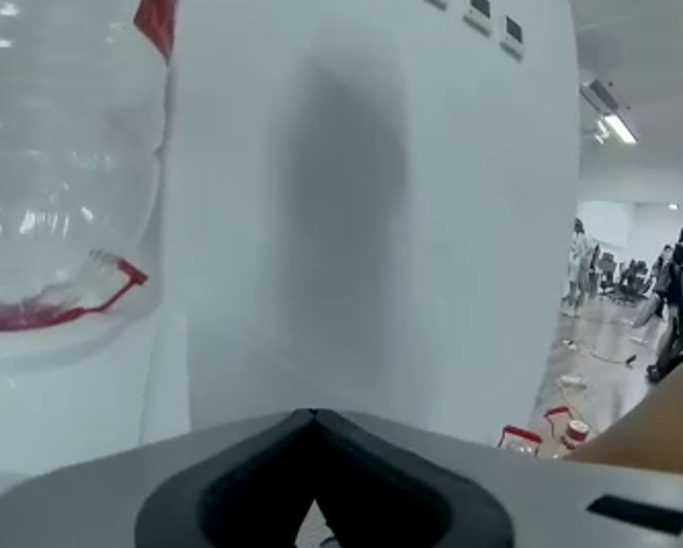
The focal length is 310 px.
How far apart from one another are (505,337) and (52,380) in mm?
787

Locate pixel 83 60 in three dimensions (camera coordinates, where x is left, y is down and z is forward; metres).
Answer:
(0.160, -0.134, 0.131)

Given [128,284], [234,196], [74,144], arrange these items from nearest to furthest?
[74,144] < [128,284] < [234,196]

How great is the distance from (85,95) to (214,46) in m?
0.266

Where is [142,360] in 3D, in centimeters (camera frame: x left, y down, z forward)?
(14.6, 6.6, 20.0)

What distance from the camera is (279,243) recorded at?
1.373 ft

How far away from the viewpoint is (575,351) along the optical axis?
253.1 centimetres

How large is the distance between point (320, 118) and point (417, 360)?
0.448 meters

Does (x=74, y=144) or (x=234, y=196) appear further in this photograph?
(x=234, y=196)

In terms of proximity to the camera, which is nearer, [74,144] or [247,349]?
[74,144]

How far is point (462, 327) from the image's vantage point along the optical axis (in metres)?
0.608

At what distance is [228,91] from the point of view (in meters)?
0.354

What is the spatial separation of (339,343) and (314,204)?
0.721 feet

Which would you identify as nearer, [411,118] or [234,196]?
[234,196]

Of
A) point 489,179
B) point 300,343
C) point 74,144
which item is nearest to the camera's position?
point 74,144

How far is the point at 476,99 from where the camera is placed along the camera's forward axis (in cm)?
54.5

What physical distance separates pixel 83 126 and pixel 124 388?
180 mm

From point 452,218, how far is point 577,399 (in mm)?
1985

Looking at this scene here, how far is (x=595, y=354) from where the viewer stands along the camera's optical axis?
8.154ft

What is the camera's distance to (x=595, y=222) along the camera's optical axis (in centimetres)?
458.1

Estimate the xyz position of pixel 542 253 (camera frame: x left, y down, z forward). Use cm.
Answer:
(-50.4, -4.7, 71.1)

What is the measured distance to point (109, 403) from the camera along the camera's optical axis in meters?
0.143

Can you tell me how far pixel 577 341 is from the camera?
2.813m
